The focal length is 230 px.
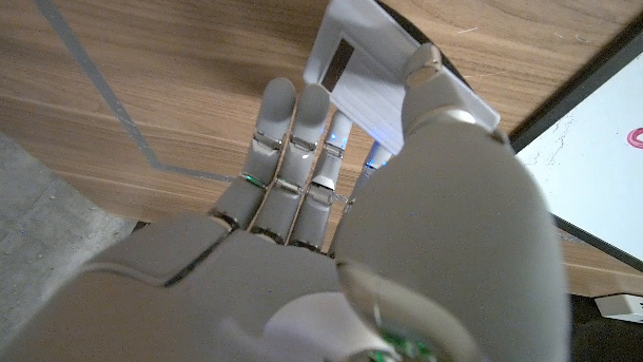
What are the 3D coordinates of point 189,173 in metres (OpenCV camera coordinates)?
(-0.219, -0.011, 0.394)

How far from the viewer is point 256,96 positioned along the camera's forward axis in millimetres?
262

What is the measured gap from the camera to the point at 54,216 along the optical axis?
1.520 feet

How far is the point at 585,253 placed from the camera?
451 mm

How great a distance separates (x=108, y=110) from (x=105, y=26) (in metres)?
0.119

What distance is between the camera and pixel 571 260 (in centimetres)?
48.0

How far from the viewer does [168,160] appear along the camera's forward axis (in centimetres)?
37.5

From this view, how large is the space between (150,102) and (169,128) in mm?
36

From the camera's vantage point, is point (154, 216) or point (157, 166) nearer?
point (157, 166)

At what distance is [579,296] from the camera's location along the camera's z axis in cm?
63.7

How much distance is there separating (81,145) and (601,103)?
63.6 cm

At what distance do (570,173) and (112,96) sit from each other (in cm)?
54.2

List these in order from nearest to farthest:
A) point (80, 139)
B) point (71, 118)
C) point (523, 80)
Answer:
point (523, 80), point (71, 118), point (80, 139)

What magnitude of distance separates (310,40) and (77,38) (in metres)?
0.227

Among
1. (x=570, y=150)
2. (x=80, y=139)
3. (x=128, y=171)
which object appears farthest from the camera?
(x=128, y=171)

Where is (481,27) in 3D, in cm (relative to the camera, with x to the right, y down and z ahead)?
(12.6, -11.1, 18.7)

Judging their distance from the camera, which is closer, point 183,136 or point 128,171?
point 183,136

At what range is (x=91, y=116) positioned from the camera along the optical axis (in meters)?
0.316

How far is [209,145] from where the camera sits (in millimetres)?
334

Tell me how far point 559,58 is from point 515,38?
45 mm

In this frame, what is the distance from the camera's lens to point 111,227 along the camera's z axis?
587 millimetres

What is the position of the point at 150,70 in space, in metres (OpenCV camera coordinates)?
(-0.179, -0.106, 0.253)

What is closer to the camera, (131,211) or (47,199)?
(47,199)
